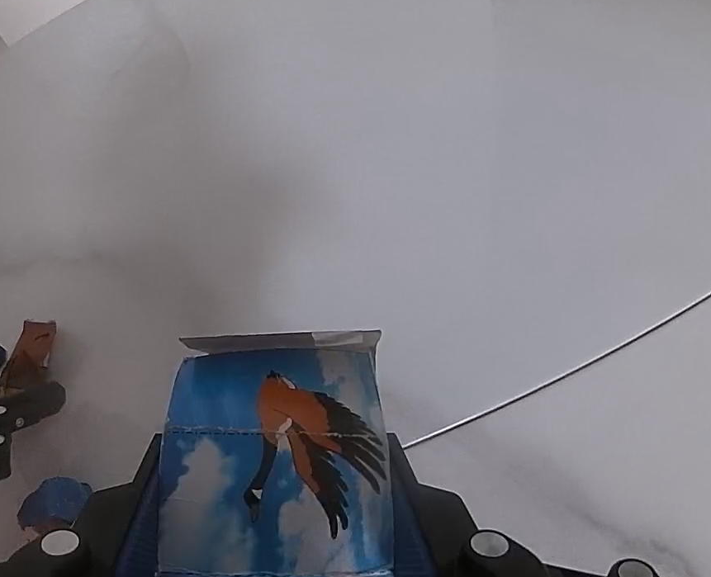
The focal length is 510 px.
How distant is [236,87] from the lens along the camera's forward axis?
1.187 ft

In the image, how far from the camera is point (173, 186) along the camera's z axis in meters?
0.317

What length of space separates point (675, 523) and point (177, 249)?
0.300 metres

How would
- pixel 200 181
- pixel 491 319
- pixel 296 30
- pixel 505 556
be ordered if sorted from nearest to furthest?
1. pixel 505 556
2. pixel 491 319
3. pixel 200 181
4. pixel 296 30

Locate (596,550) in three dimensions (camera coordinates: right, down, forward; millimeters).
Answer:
(105, 105, 175)

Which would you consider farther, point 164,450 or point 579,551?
point 579,551

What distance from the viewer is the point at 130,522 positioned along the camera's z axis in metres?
0.078

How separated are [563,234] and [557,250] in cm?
1.1

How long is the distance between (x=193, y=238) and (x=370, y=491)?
0.229 meters

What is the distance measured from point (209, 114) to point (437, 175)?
17.9cm

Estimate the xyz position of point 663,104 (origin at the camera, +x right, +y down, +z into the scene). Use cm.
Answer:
(21.8, -12.8, 29.0)

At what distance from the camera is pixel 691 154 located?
26.6cm

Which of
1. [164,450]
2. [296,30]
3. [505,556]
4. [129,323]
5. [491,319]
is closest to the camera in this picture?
[505,556]

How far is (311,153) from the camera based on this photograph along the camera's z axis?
309 millimetres

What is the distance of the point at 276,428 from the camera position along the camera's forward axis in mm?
105

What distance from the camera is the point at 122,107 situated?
38.4 centimetres

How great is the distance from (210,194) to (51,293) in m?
0.125

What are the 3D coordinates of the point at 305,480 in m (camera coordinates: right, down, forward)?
(-0.009, 0.038, 0.097)

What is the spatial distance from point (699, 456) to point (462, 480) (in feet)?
0.378

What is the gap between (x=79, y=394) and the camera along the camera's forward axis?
24.8 cm

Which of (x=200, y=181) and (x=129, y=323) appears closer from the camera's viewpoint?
(x=129, y=323)

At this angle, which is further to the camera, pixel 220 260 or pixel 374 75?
pixel 374 75

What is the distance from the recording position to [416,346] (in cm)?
23.5
